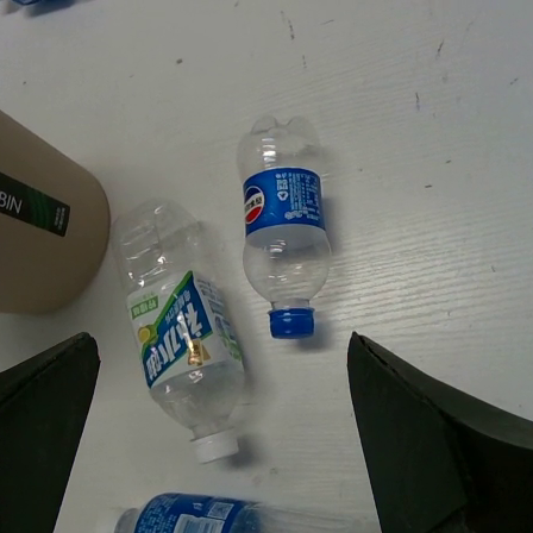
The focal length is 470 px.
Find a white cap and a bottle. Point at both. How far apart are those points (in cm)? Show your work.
White cap: at (221, 445), depth ≈ 31.5 cm
Bottle: at (280, 157), depth ≈ 32.4 cm
Difference in the image plane ≈ 20.2 cm
Depth difference = 32.4 − 31.5 = 0.9 cm
Distance = √(difference in the image plane² + depth difference²) = √(20.2² + 0.9²) = 20.2 cm
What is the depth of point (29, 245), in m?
0.360
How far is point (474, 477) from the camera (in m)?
0.070
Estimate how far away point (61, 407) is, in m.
0.119
